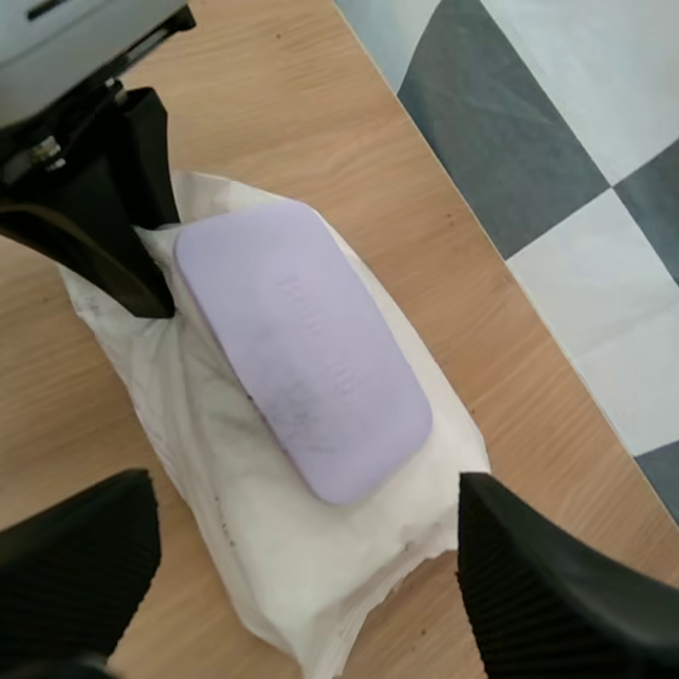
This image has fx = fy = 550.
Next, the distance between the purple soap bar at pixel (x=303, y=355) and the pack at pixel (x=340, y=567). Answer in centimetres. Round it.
8 centimetres.
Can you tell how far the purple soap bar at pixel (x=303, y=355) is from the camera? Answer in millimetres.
202 millimetres.
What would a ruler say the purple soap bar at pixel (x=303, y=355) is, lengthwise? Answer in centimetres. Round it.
12 centimetres.
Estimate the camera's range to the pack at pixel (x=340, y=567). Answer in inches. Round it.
8 inches.
